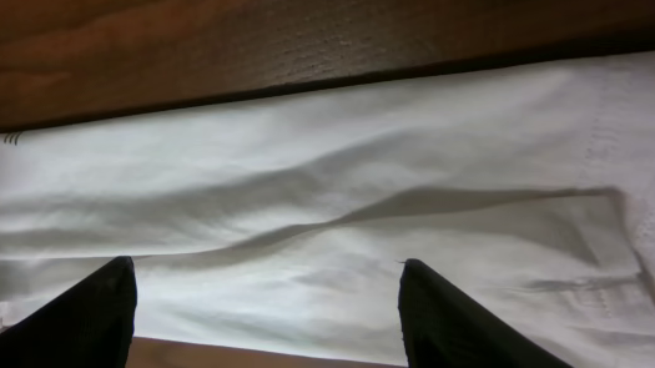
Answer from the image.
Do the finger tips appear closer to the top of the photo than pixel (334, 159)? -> no
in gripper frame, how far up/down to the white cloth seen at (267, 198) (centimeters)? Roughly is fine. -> down by 4
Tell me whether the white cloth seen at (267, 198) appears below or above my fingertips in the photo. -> above
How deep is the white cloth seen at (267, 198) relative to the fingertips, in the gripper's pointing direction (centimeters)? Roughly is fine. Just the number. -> 10
